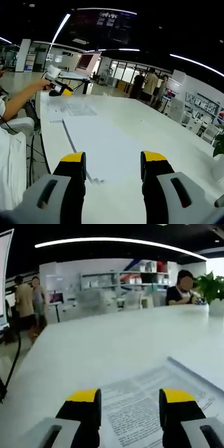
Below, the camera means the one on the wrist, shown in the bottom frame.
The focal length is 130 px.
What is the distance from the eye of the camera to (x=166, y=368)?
278mm

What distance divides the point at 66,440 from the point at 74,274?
17.391 ft

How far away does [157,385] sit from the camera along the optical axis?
0.232m

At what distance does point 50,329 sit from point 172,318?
0.835 metres

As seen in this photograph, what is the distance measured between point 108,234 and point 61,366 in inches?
161.19

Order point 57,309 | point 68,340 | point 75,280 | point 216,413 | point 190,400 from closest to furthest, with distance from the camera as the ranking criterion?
point 190,400 → point 216,413 → point 68,340 → point 57,309 → point 75,280

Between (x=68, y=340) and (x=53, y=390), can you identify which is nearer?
(x=53, y=390)

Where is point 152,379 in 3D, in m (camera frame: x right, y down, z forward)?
(0.082, 0.090, 0.252)

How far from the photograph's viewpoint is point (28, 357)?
0.435 metres

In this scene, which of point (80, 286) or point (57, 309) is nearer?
point (57, 309)

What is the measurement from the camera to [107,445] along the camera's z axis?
12.9 cm

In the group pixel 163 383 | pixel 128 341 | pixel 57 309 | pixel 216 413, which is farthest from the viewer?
pixel 57 309

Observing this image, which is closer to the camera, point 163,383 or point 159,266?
point 163,383

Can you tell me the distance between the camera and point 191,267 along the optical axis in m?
5.035

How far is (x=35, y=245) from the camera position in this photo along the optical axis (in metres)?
2.450

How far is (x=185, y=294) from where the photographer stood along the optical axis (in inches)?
64.71

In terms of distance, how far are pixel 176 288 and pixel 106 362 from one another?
1854 mm

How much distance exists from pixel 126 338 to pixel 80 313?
4.861ft

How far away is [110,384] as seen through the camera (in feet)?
0.850

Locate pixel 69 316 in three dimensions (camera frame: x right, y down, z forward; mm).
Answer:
(-963, -433, 2833)

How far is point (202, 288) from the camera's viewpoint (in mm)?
708

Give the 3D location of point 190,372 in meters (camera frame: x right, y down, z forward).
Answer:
(0.163, 0.080, 0.235)

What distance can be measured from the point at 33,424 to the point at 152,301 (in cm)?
323.5
